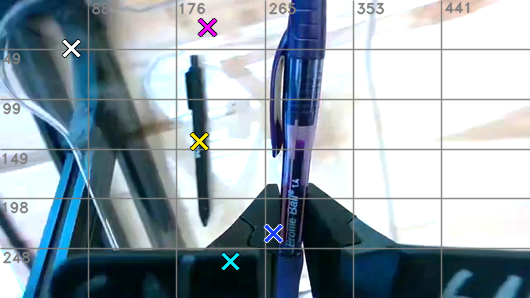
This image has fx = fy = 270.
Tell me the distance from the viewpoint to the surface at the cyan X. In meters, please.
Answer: about 0.035 metres
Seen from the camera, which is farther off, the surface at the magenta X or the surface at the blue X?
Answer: the surface at the magenta X
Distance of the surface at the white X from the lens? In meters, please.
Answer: about 0.197 metres
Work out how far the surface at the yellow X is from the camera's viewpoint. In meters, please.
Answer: about 0.232 metres
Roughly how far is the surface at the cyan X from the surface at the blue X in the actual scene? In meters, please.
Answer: about 0.039 metres
